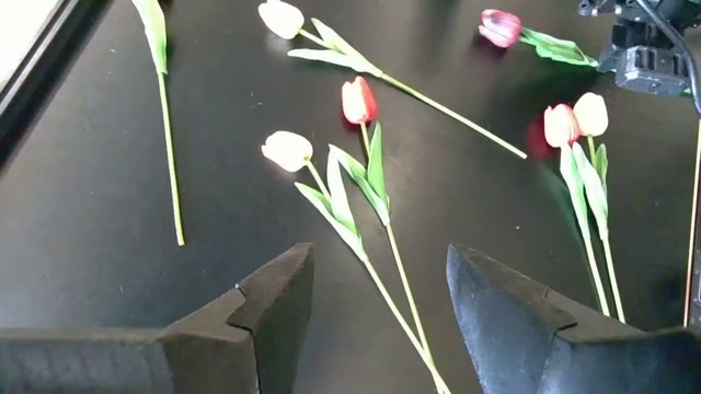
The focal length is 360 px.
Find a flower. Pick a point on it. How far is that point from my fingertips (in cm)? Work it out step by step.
Where the fingertips would meet: at (385, 262), depth ≈ 11.0 cm
Flower: at (288, 149), depth ≈ 35.4 cm
Ahead = object depth - fingertip depth = 35.4 - 11.0 = 24.4 cm
Right of the fingertips ≈ -7.4 cm
Down from the fingertips ≈ -7.0 cm
Distance = √(ahead² + right² + down²) = √(24.4² + (-7.4)² + (-7.0)²) = 26.4 cm
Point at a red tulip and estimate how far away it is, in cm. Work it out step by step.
Pixel: (500, 27)
Opposite edges: (482, 22), (518, 34)
Apparent size = √((518 - 482)² + (34 - 22)²) = 38 px
Actual size ≈ 4.3 cm
Distance from the camera = focal length × actual size / apparent size = 360 × 4.3 / 38 = 40.7 cm
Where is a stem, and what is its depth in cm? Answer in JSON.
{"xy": [386, 77], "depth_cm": 40.3}
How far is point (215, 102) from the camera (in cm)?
38.2
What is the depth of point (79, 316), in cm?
32.1
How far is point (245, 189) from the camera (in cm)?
36.2
